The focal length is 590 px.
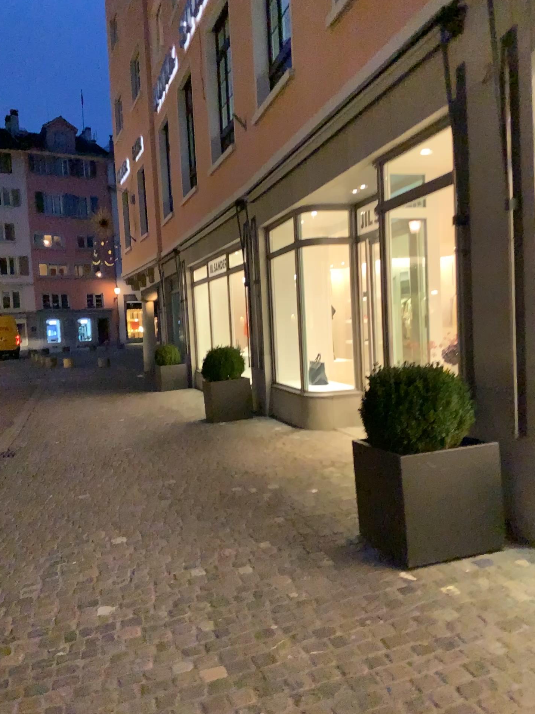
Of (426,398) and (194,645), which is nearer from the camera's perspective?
(194,645)

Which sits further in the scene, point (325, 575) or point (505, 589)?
point (325, 575)

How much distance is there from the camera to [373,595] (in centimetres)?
284

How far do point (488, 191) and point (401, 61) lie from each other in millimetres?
1495

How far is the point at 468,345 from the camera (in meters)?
3.67

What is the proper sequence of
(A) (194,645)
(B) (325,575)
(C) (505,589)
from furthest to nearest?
1. (B) (325,575)
2. (C) (505,589)
3. (A) (194,645)

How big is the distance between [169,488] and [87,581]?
1.70 m

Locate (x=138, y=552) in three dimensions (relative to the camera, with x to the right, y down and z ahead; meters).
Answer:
(-0.78, 1.18, 3.61)

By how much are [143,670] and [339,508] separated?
6.65ft

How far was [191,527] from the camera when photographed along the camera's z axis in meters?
3.98

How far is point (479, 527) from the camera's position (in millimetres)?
3213

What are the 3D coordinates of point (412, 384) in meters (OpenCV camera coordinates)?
(0.79, 0.15, 3.24)

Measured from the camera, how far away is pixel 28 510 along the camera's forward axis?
471 centimetres

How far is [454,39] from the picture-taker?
3.66m

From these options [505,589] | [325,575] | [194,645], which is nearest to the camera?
[194,645]

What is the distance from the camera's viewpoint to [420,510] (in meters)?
3.11

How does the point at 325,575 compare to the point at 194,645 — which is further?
the point at 325,575

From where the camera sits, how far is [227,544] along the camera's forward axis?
3.63m

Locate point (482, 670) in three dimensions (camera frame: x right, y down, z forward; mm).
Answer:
(781, 1138, 2174)

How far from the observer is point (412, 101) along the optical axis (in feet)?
13.7

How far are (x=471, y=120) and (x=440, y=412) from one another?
175 centimetres

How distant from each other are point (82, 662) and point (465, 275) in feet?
9.44

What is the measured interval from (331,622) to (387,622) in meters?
0.24
